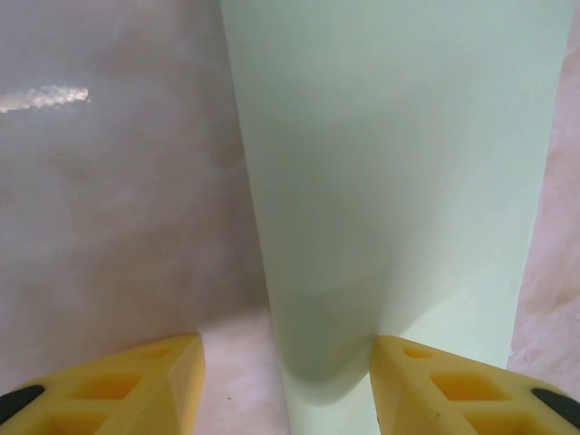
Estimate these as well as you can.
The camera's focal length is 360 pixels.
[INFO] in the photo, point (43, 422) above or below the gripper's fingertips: below
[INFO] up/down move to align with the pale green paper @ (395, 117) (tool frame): 6cm up
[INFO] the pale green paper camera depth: 8cm
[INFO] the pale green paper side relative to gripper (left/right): right
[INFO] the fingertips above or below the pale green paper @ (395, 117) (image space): below
